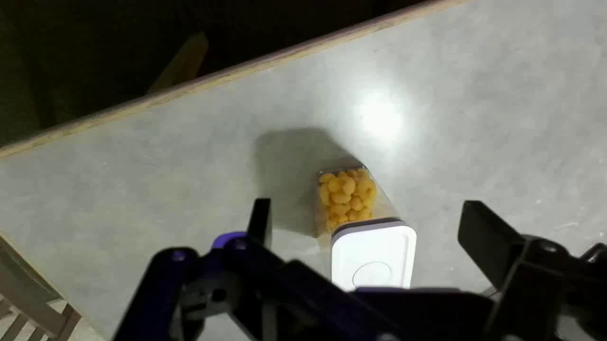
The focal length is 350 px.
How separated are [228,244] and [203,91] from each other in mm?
385

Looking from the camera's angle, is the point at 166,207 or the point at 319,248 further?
the point at 319,248

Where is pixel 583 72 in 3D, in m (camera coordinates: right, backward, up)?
(0.423, -0.529, 0.151)

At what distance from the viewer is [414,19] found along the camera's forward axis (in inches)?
17.86

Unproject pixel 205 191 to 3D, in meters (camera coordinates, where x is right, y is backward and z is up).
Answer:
(-0.154, -0.538, -0.029)

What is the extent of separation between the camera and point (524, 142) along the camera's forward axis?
0.580 metres

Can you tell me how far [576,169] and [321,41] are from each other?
0.527 meters

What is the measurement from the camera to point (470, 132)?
0.554m

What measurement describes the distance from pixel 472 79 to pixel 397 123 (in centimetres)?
12.3

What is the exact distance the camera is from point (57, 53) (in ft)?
3.716

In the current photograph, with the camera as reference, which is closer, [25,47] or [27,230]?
[27,230]

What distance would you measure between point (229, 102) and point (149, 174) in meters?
0.164

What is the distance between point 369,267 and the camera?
441 mm

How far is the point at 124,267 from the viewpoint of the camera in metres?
0.591

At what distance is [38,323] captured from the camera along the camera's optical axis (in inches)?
38.90

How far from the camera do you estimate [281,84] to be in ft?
1.541

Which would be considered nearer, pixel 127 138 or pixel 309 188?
pixel 127 138

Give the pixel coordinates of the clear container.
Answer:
(348, 196)
